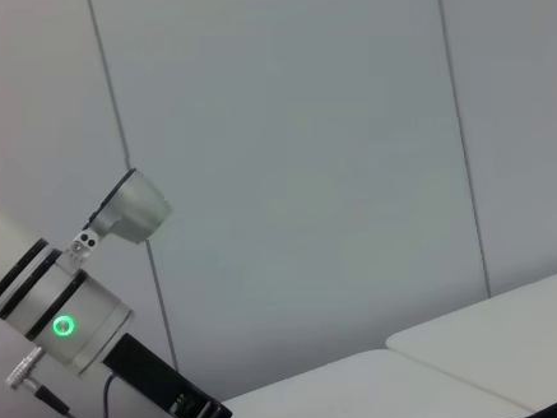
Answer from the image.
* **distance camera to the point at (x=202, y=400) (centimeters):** 53.0
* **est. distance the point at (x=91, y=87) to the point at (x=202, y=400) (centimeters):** 37.6
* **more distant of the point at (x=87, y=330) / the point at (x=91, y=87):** point at (x=91, y=87)
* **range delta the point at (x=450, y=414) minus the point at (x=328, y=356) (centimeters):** -23.6
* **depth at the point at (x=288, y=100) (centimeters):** 84.2
